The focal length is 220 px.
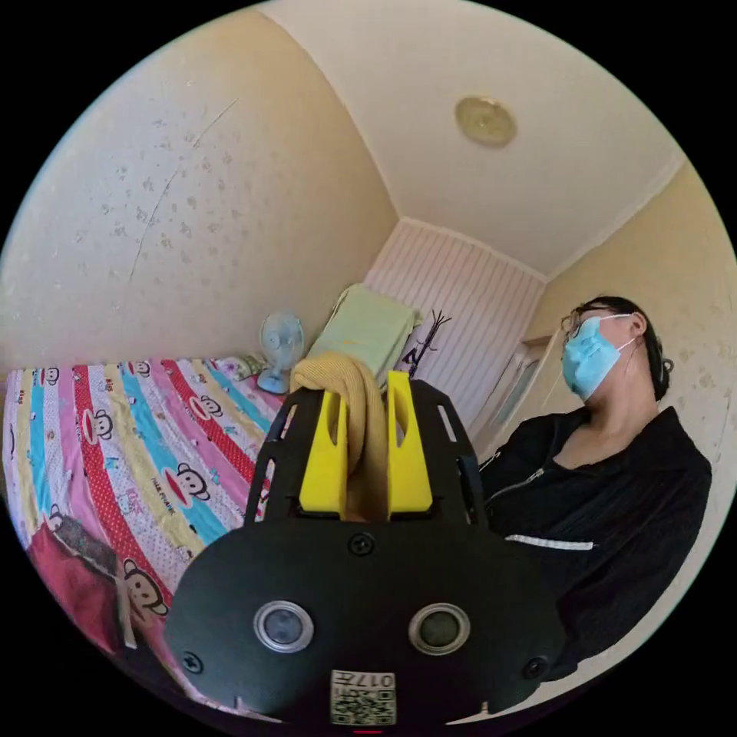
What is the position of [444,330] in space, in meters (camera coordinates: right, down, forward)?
(0.777, -0.471, 2.177)

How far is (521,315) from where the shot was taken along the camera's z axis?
1.965 m

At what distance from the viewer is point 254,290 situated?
1.186m

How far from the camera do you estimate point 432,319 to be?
2135 mm

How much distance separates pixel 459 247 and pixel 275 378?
2.296 meters

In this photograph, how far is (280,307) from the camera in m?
1.466

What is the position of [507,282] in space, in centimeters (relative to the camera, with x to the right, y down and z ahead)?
(149.2, -101.3, 197.7)

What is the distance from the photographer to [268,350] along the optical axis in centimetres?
118.8

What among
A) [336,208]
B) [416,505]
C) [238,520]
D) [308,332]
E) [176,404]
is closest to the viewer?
[416,505]

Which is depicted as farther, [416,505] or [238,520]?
[238,520]

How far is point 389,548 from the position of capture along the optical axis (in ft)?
0.148

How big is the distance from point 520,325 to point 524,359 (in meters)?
0.397

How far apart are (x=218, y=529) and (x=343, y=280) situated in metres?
2.067

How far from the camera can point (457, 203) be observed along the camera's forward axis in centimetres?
152.3

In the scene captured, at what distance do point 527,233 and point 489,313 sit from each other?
0.918 metres

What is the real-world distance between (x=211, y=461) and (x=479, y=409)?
7.556 ft

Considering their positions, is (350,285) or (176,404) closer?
(176,404)

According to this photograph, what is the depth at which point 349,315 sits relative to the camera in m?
2.008

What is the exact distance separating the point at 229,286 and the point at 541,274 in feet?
9.478

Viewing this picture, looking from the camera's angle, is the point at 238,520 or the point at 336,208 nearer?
the point at 238,520

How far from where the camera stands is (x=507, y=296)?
6.530ft

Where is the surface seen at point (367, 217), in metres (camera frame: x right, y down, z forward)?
(-0.036, -1.486, 1.729)

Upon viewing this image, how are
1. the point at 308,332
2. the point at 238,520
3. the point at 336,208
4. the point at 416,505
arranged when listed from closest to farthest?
the point at 416,505, the point at 238,520, the point at 336,208, the point at 308,332
